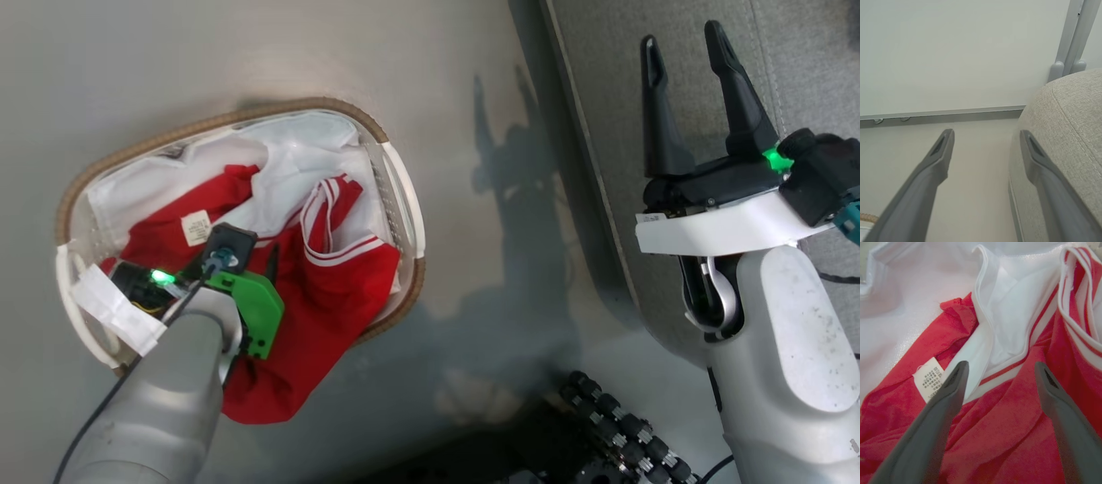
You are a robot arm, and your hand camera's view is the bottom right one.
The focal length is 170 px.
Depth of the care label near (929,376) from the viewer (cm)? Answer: Approximately 14.1 centimetres.
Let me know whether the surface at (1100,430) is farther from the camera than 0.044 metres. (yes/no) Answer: Yes.
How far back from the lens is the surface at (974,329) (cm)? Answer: The depth is 14.3 centimetres.
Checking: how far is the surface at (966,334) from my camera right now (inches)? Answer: Close to 5.6 inches.
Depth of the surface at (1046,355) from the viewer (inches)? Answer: It's about 4.6 inches away.
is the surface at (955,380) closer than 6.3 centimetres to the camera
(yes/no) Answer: No.
